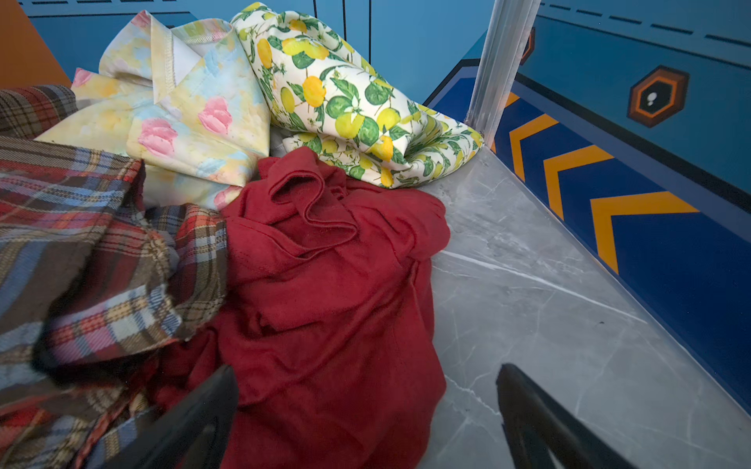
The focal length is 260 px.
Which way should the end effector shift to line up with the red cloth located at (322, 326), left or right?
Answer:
left
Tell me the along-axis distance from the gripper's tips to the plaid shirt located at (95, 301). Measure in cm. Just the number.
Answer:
2.0
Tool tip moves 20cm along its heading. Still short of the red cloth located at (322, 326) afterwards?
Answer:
Nope
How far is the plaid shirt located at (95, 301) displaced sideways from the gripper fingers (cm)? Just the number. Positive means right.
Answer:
-10.6
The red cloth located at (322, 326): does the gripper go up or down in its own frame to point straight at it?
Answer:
down
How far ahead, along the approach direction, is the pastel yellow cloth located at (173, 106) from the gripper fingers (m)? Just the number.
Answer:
0.205
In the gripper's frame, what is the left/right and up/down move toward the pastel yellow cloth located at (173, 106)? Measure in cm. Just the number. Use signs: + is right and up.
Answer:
(-17.6, 7.2)
